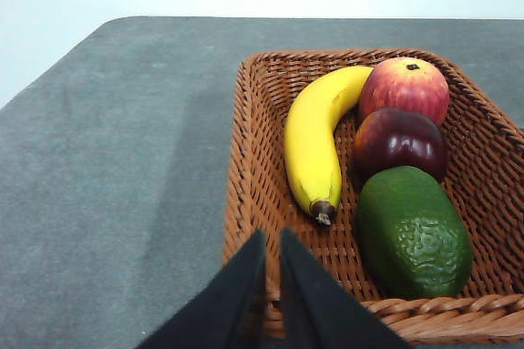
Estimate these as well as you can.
[request] I want to know how far the wicker basket seen at (249, 159) is from the camera. (Unit: cm) Leave out the unit.
[reply] 25.4
[request] In the left-right direction, how far is the wicker basket seen at (249, 159) from the fingers, in cm?
[reply] 1.6 left
